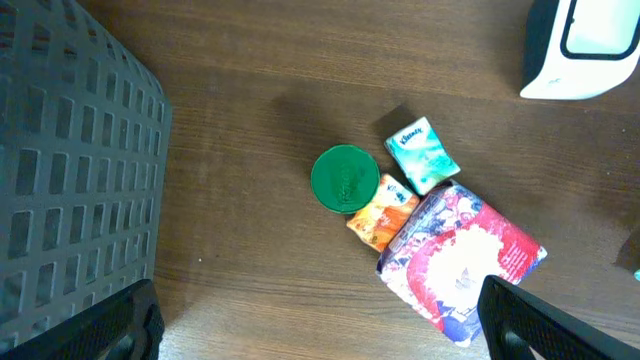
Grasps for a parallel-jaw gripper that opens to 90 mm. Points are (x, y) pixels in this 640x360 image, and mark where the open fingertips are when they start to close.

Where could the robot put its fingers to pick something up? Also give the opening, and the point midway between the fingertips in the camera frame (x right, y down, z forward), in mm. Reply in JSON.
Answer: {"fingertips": [[319, 147], [369, 213]], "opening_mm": 86, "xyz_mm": [23, -1, 338]}

